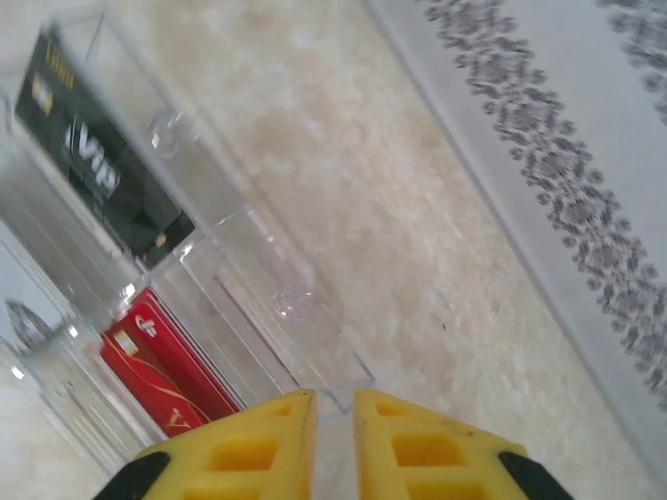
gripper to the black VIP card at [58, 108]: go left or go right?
left
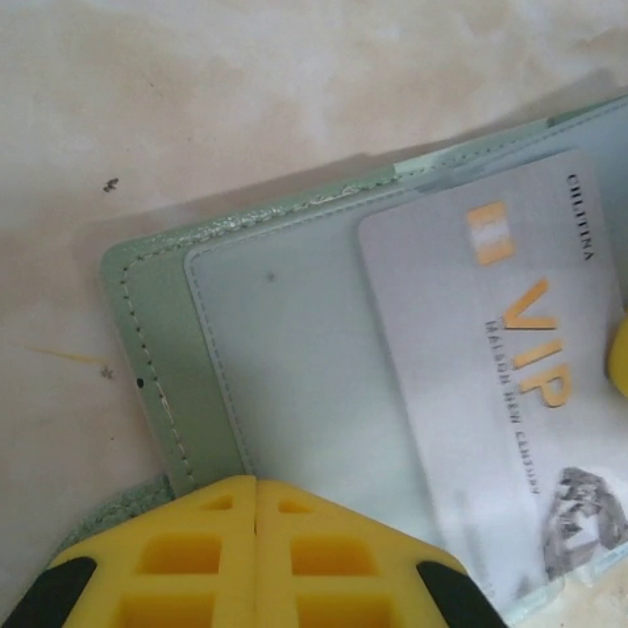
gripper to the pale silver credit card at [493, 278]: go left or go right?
right
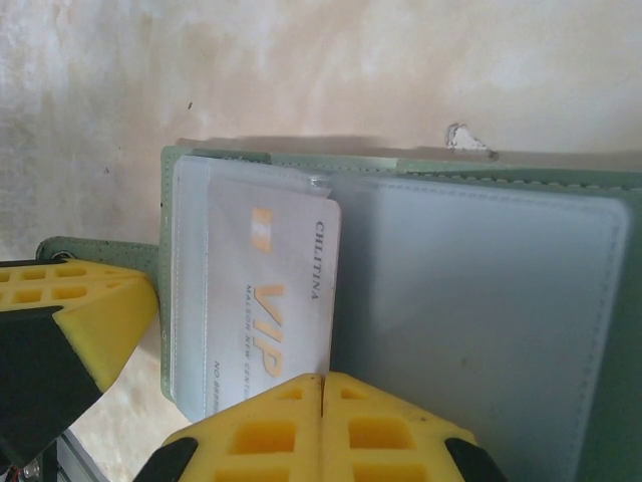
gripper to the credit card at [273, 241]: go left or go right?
left
